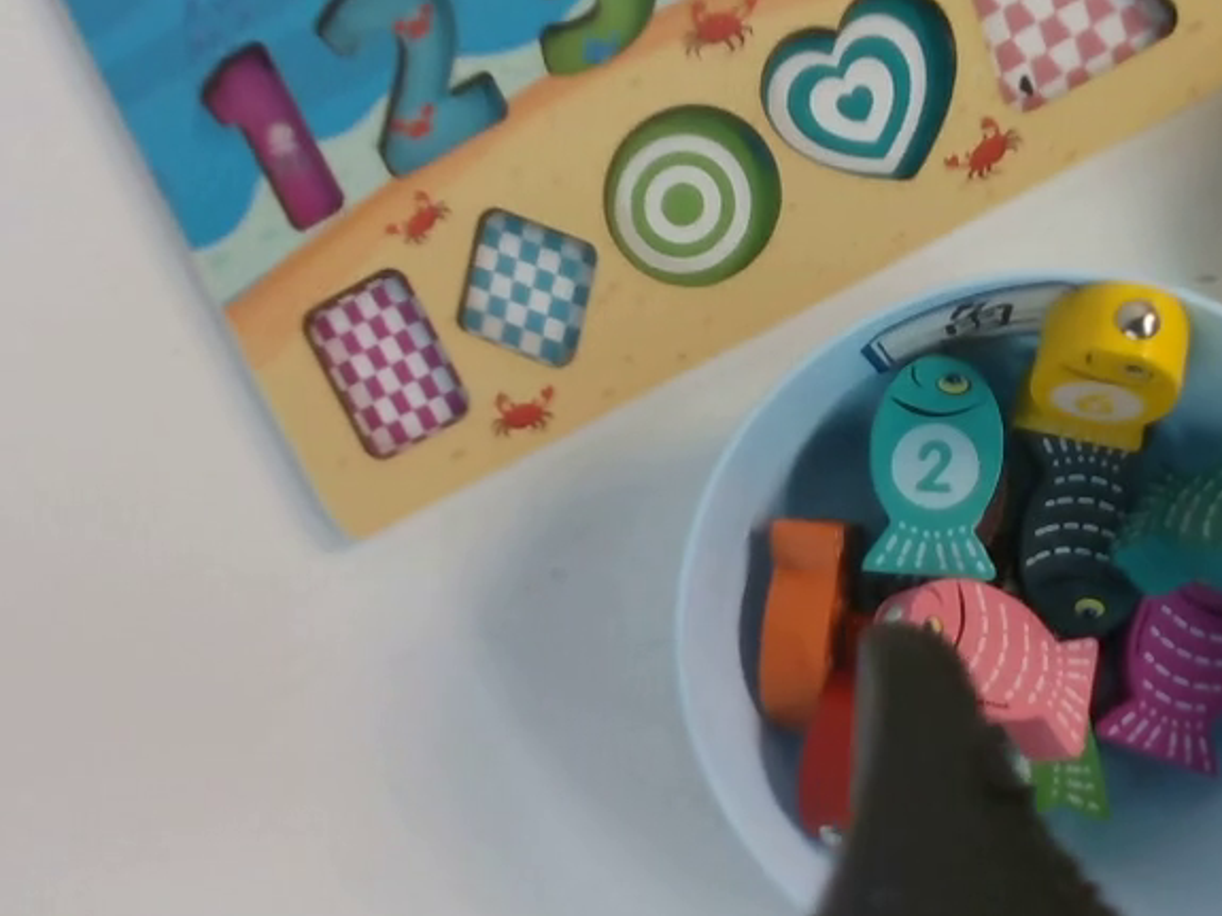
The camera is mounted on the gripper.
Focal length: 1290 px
What's the actual width across the yellow fish at (1106,353)?
0.023 m

how far is the bowl at (713,566) from the yellow fish at (1106,353) in real life
0.074 m

